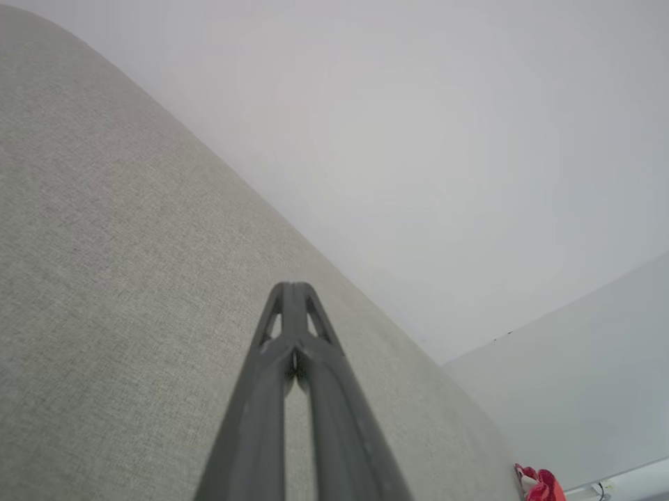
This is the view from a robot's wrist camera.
From where the picture was taken, the spot at pixel column 69, row 166 is about 22.7 centimeters away.
The camera is separated from the spot at pixel column 587, row 216 by 70.5 centimeters.
Of the two, the spot at pixel column 537, row 81 and the spot at pixel column 539, row 227, the one nearest the camera is the spot at pixel column 537, row 81.
The spot at pixel column 148, row 280 is at a depth of 22.2 centimeters.
The camera sees the spot at pixel column 464, row 114 at a depth of 58.0 centimeters.
Judging by eye, the spot at pixel column 160, row 313 is 21.4 centimeters from the camera.
The 3D distance between the spot at pixel column 539, row 227 and the spot at pixel column 160, row 313 comes to 72.6 centimeters.
The distance separating the spot at pixel column 537, row 81 and the spot at pixel column 464, row 114 is roughly 11.1 centimeters.
